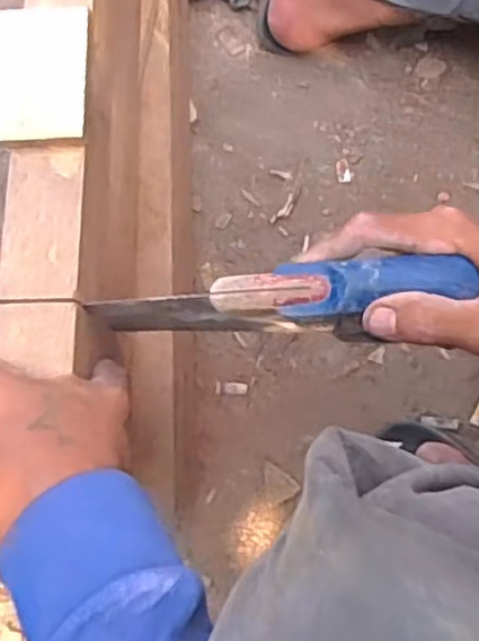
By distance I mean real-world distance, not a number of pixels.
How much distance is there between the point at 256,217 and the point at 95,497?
42.0 cm

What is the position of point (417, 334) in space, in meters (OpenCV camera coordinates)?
(0.090, 0.006, 0.380)

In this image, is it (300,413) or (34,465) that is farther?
(300,413)

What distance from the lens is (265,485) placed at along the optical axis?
691 millimetres

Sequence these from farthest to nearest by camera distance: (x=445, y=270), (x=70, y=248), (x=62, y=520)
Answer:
(x=70, y=248) > (x=445, y=270) > (x=62, y=520)

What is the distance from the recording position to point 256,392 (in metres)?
0.705

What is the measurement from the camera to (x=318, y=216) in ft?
2.352

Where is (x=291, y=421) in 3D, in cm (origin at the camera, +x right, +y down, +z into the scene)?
(4.7, 8.7, 70.0)

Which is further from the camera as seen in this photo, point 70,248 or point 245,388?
point 245,388

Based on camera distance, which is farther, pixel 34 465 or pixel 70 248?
pixel 70 248

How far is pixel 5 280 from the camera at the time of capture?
42.4 cm

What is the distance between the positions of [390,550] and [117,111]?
0.414 meters

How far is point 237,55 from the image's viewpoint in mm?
753

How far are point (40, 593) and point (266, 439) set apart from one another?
0.381 meters

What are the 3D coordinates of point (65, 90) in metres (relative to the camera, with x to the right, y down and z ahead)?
(-0.102, -0.135, 0.427)

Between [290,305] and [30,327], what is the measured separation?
142 millimetres

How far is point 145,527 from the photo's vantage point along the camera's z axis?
13.90 inches

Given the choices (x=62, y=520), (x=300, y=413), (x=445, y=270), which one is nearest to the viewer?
(x=62, y=520)

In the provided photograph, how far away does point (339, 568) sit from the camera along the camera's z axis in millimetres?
183

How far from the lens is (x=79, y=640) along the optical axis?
316mm

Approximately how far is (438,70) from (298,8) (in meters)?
0.160

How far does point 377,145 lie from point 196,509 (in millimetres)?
381

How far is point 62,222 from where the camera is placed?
1.399 feet
